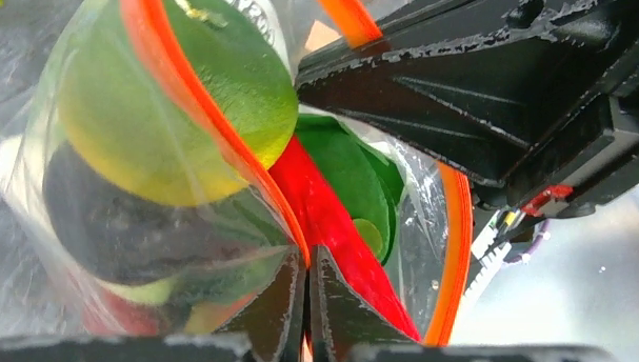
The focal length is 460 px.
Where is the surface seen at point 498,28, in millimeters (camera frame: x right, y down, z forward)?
(45, -38, 115)

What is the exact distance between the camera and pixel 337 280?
0.11 metres

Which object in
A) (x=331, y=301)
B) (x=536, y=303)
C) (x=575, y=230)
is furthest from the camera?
(x=575, y=230)

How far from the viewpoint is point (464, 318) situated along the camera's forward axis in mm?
458

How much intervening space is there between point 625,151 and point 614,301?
57.0 cm

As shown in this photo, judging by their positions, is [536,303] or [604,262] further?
[604,262]

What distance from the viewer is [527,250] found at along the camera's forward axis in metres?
0.51

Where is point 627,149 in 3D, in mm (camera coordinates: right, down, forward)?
(81, -8, 120)

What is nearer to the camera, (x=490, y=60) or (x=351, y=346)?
(x=351, y=346)

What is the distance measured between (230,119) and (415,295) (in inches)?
13.46

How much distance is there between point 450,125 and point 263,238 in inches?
2.90

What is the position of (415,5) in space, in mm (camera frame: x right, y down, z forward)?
(29, -53, 139)

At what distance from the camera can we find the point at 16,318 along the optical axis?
287 mm

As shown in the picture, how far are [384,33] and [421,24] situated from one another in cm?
1.2

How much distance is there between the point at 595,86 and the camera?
0.375ft

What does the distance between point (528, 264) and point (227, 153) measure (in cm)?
47.7

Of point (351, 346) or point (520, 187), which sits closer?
point (351, 346)

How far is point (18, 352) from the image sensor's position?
0.106 feet

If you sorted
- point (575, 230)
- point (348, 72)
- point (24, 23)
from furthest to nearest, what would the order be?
point (575, 230), point (24, 23), point (348, 72)

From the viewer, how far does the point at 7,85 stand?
307 mm

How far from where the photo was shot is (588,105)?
120mm

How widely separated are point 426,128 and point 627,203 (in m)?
0.61

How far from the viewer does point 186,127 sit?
127 millimetres
